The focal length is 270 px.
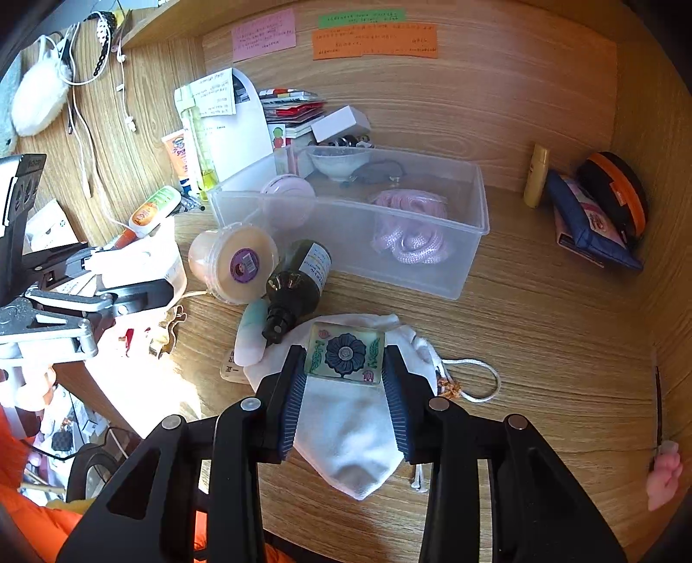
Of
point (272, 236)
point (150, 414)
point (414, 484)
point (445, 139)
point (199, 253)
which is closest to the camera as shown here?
point (414, 484)

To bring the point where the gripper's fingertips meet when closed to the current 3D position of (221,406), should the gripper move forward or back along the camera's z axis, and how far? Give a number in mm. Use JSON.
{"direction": "forward", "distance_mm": 28}

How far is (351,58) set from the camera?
1.043 feet

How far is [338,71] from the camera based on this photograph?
1.120ft

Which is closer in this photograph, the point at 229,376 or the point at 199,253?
the point at 229,376

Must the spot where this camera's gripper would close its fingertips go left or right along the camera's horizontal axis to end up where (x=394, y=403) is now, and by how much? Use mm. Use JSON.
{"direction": "right", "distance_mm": 18}

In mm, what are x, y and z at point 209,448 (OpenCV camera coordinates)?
(-40, 48, 63)

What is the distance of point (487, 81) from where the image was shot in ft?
0.881

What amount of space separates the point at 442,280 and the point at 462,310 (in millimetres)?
31

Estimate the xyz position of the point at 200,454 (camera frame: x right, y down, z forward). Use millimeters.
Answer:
(-43, 51, 62)

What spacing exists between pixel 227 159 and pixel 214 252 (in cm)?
30.1

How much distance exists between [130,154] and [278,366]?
18.32 inches

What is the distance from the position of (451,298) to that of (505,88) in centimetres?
35.2

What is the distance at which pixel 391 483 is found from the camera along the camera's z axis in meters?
0.118

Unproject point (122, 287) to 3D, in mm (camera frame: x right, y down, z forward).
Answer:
(-128, 0, 117)

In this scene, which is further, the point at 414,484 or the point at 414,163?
the point at 414,163

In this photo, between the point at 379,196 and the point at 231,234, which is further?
the point at 379,196

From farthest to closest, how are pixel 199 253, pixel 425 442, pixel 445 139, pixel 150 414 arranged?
pixel 445 139
pixel 199 253
pixel 150 414
pixel 425 442

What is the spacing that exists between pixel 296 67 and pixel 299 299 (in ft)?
1.435

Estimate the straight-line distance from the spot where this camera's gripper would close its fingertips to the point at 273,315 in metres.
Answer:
0.063

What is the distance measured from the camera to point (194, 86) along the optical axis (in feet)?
0.923

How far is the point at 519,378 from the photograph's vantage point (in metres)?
0.153

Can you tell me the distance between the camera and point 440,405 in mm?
74

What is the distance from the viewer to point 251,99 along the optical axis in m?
0.292

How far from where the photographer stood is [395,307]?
8.37 inches

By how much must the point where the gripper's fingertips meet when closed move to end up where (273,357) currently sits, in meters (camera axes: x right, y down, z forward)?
(-0.044, 0.006, 0.028)

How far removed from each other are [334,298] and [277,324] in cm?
7.1
